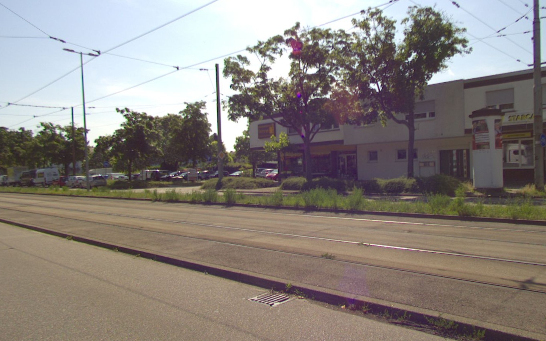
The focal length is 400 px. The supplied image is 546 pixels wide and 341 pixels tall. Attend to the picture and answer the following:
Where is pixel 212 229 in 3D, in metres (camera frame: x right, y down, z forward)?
(-1.57, 1.52, 10.63)

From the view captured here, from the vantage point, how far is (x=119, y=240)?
31.5ft

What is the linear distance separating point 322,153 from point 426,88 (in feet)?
40.2

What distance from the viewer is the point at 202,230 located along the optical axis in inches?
417

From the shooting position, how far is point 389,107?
875 inches

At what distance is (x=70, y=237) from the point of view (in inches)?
414

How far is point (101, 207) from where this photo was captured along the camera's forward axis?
20435mm

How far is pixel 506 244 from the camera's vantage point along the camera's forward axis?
703cm

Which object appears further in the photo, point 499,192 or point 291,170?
point 291,170

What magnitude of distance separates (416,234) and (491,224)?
2.26 metres

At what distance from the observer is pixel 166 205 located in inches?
753

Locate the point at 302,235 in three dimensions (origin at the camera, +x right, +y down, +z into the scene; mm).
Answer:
(689, 1447, 9116)

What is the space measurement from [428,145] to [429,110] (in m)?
3.08

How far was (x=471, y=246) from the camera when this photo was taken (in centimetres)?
698

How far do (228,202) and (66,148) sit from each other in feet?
169

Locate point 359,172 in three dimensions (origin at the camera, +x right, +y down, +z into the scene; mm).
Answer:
(7641, 130, 34789)

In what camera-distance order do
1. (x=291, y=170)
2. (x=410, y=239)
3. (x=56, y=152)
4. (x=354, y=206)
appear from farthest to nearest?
(x=56, y=152) → (x=291, y=170) → (x=354, y=206) → (x=410, y=239)

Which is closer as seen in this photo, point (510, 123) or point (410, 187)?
point (410, 187)

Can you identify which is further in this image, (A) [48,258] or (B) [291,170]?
(B) [291,170]

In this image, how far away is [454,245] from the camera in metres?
7.20

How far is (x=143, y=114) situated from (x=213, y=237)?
4291cm

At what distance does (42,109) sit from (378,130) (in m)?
22.9

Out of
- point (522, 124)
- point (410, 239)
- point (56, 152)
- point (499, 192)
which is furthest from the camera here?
point (56, 152)
